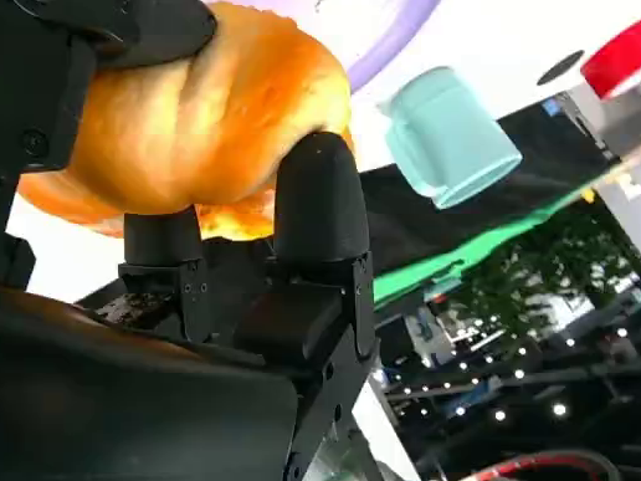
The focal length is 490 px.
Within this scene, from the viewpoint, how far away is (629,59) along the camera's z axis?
1.832 ft

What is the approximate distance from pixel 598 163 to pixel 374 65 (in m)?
0.846

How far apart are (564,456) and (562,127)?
15.178 feet

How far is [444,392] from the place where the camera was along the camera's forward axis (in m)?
5.172

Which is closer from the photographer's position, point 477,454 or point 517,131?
point 517,131

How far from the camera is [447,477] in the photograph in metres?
4.965

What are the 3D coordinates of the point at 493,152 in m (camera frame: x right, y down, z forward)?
(0.129, -0.066, 0.370)

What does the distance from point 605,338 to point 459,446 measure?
1783 millimetres

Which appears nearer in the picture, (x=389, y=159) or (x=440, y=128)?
(x=440, y=128)

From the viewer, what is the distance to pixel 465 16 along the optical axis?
1.135 ft

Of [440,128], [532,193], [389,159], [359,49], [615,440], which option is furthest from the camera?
[615,440]

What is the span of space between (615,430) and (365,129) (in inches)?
206.87

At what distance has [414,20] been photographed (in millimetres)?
267

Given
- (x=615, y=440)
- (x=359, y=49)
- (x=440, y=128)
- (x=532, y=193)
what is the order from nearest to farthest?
1. (x=359, y=49)
2. (x=440, y=128)
3. (x=532, y=193)
4. (x=615, y=440)

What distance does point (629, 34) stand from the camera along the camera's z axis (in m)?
0.555

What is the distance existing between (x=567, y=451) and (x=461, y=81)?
515.2cm

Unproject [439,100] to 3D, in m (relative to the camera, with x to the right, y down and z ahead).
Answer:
(0.092, -0.109, 0.387)

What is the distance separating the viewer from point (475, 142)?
1.224 feet

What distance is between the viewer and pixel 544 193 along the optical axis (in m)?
0.918

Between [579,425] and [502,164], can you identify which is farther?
[579,425]

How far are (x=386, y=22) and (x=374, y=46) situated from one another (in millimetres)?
15

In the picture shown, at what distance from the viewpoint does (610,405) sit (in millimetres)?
4547

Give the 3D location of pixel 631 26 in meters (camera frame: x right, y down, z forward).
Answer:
(0.342, -0.236, 0.553)
